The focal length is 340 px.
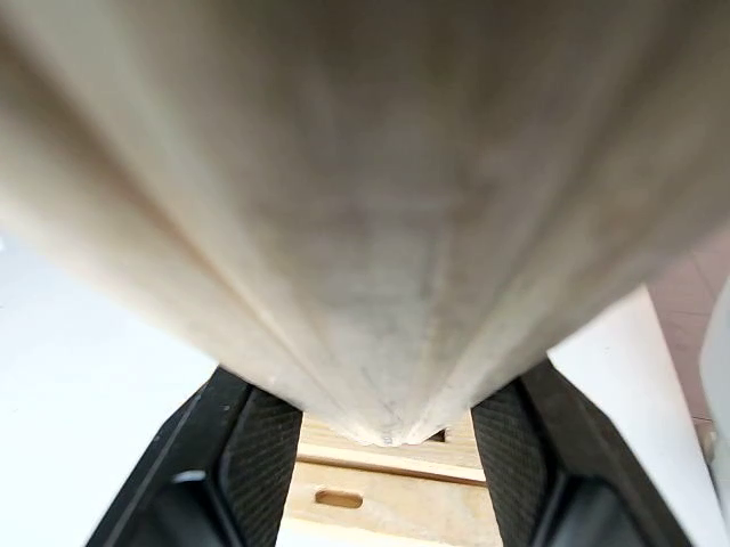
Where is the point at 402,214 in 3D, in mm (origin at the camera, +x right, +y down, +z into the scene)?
(3, -10, 43)

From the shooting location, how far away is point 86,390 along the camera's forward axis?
352 millimetres

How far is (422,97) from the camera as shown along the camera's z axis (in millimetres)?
35

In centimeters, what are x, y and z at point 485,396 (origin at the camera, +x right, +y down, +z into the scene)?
(2.4, 2.2, 7.5)

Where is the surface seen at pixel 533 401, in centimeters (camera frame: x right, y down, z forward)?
(2.8, 1.9, 6.1)

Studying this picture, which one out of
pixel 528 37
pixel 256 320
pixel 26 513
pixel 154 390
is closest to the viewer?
pixel 528 37

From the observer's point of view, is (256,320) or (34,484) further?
(34,484)

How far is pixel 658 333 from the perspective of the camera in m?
0.32

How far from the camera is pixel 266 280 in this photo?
51 mm

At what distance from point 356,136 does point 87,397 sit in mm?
433

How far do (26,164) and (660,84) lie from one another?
0.236 ft

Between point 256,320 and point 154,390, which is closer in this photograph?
point 256,320

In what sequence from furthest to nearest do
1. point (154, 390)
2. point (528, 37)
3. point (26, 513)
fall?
point (154, 390) → point (26, 513) → point (528, 37)

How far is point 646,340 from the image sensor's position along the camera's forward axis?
31.5 centimetres

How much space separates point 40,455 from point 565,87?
434 millimetres

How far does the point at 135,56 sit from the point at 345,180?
24mm

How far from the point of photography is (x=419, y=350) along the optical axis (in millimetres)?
61

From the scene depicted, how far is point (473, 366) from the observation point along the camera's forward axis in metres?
0.07

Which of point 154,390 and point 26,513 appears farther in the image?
point 154,390

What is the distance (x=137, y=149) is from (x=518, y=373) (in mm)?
70

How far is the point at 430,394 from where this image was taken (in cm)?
7.2

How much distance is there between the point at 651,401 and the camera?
268 mm
